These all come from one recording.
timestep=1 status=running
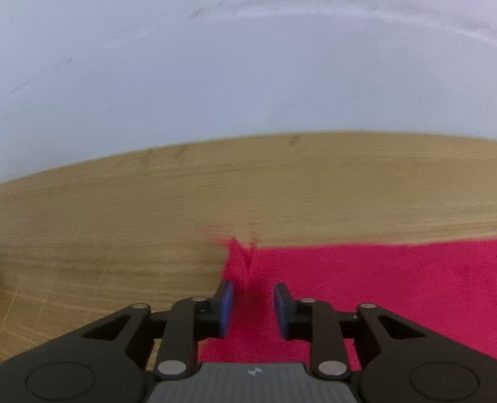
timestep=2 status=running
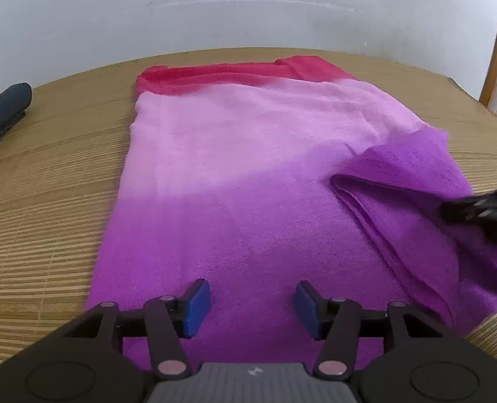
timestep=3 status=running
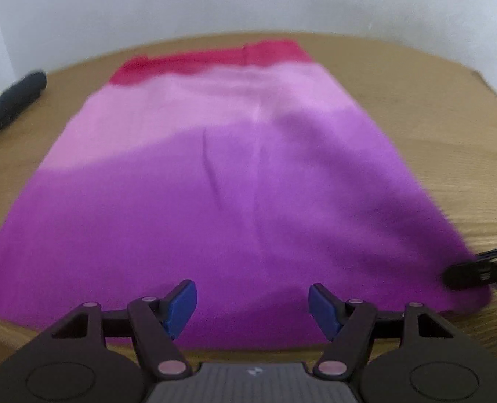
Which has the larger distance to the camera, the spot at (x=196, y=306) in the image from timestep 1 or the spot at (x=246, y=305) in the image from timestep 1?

That's the spot at (x=246, y=305) in the image from timestep 1.

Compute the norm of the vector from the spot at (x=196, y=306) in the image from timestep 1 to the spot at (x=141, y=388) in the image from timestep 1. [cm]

Estimated: 5.1 cm.

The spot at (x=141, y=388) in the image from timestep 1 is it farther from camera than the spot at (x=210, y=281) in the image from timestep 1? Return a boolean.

false

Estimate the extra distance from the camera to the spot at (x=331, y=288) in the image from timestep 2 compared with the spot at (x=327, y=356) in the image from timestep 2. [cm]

by 9.2 cm

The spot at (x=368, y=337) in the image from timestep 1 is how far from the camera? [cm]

That's 7.3 cm.

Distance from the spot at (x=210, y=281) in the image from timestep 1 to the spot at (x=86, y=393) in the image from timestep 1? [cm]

My estimate is 15.5 cm.

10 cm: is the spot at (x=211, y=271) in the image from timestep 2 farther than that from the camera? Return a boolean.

true

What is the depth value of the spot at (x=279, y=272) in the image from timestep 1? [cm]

Estimated at 19.4 cm.

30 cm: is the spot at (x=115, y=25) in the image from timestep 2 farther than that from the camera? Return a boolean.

true

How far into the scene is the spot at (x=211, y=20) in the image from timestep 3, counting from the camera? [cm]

I'd say 67.7 cm.

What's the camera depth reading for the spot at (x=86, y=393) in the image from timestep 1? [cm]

Approximately 4.1 cm.

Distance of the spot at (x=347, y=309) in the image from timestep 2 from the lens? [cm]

Somewhere near 9.0 cm.

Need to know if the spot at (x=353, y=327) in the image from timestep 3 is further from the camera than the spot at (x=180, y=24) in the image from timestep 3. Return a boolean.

false

